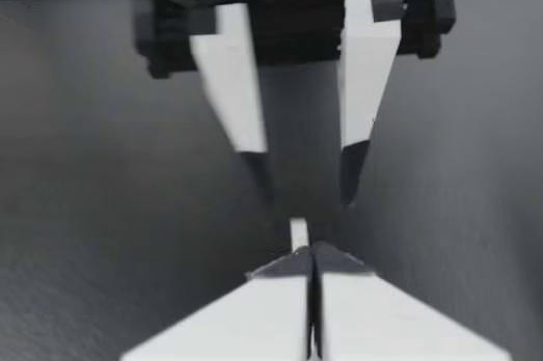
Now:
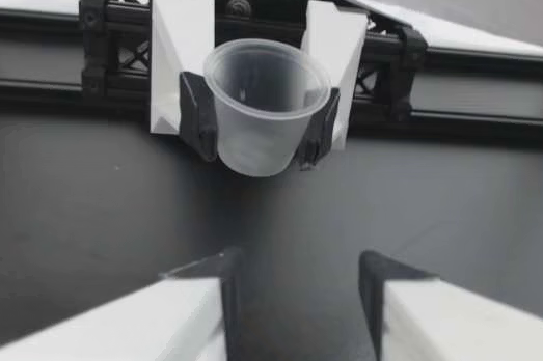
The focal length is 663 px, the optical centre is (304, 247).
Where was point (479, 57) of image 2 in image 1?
out of view
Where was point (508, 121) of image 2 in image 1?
out of view
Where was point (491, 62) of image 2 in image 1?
out of view
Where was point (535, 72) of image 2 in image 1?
out of view
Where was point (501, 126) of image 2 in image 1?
out of view
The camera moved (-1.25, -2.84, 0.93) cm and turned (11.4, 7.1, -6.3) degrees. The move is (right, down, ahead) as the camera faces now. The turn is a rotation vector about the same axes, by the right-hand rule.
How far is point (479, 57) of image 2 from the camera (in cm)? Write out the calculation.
Match in image 1: out of view, so can't triangulate
Depth by eye ~ 66.5 cm
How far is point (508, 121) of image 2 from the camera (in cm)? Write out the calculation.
Match in image 1: out of view, so can't triangulate
Depth by eye ~ 57.5 cm
